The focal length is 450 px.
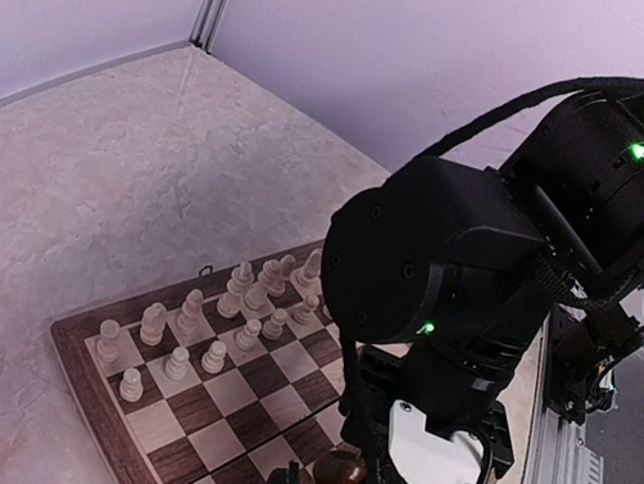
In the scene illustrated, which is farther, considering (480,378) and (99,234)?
(99,234)

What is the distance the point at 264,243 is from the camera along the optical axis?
0.461 m

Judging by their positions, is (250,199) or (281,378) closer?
(281,378)

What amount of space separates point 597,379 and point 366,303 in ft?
1.746

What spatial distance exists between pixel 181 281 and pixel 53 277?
0.113 metres

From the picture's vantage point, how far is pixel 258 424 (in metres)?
0.297

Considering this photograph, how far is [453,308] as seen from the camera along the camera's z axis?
155mm

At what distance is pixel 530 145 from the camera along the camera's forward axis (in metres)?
0.175

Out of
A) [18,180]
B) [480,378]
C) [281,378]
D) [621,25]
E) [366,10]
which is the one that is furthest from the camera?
[366,10]

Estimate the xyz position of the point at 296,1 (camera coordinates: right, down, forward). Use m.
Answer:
(-0.042, -0.396, 0.678)

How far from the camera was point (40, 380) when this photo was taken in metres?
0.269

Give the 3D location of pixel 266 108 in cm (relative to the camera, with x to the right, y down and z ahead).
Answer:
(-8.3, -19.9, 65.3)

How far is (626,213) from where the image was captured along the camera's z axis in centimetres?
14.4

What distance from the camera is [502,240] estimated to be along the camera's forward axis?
0.470 ft

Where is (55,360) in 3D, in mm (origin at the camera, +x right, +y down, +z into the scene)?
(-195, 84, 284)

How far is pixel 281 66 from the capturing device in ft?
2.460

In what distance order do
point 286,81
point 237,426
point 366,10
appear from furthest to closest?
point 286,81, point 366,10, point 237,426

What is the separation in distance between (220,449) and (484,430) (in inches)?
6.61

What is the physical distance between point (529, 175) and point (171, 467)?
0.259 metres

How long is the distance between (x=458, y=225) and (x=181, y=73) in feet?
1.989

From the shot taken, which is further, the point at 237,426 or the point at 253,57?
the point at 253,57

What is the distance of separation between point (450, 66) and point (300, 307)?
463mm

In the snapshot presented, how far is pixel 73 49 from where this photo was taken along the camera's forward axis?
20.81 inches
